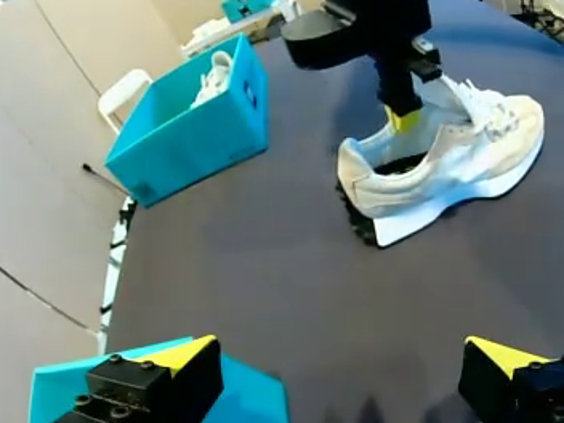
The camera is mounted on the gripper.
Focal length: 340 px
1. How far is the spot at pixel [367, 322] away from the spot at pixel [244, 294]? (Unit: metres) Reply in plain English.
I get 0.169 metres.
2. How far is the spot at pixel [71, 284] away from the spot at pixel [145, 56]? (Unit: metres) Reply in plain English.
I get 1.816 metres.
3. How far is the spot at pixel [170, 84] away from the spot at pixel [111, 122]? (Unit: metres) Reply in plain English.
I get 1.773 metres.
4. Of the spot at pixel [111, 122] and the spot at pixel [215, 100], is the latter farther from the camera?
No
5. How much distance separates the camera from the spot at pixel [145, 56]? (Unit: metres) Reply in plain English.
Looks like 2.404 metres.
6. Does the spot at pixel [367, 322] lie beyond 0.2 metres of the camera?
Yes
